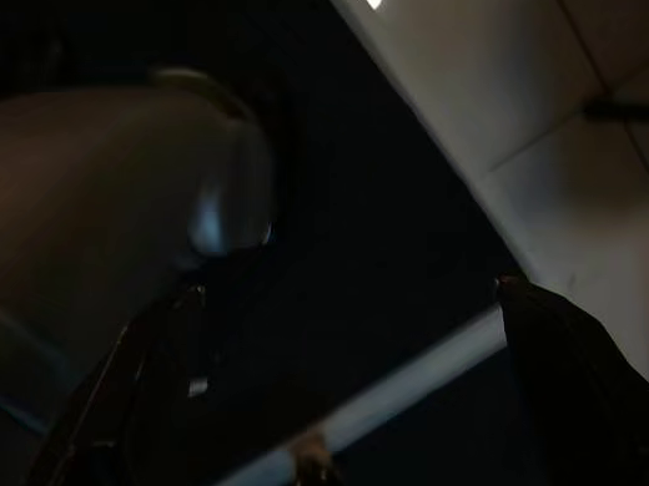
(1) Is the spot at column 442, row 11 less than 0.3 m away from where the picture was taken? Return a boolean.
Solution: false
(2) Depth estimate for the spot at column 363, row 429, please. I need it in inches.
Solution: 27.1 in
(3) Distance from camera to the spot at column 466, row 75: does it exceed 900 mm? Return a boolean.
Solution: false
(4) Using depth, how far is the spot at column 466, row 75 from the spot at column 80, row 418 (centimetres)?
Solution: 56.2 cm
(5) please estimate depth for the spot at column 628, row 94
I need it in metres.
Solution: 0.568 m
